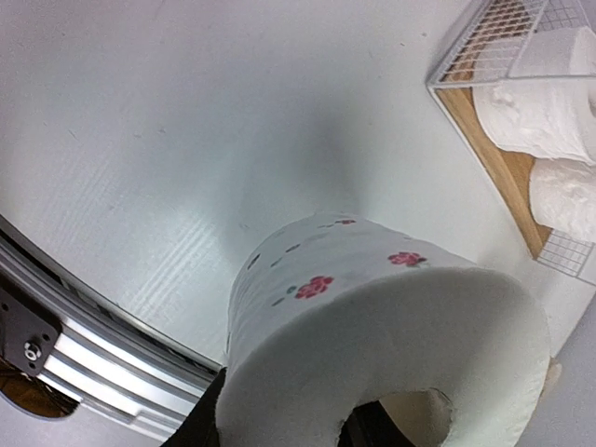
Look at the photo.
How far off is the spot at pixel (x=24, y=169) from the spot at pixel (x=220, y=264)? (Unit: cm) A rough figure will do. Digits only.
16
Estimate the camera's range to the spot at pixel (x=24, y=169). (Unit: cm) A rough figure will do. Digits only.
17
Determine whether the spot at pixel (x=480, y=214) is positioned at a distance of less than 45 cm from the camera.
Yep
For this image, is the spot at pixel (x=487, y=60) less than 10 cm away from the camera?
Nope
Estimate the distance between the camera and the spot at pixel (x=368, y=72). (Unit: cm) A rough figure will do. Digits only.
22
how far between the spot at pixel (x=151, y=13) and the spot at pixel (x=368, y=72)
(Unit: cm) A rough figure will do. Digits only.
16
